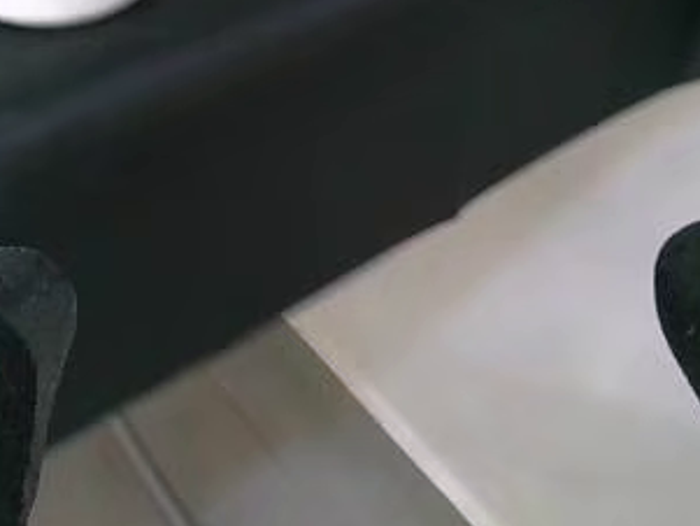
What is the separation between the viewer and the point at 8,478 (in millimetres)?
82

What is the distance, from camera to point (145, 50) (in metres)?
0.248

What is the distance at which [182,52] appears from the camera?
0.250 m

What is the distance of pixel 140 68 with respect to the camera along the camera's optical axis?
0.244 metres

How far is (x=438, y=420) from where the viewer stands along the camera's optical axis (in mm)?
908

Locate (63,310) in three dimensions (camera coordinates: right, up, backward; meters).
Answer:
(-0.030, -0.005, -0.099)

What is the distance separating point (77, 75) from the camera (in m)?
0.239

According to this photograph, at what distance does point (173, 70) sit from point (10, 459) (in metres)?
0.179

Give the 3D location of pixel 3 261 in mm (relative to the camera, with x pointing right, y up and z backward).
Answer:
(-34, 0, -93)

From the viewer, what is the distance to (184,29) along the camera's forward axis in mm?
256

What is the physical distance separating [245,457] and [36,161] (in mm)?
724

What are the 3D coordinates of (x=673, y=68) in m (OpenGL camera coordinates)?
(0.145, 0.087, -0.426)

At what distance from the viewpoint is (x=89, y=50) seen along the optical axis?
0.805ft

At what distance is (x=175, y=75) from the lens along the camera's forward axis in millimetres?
248
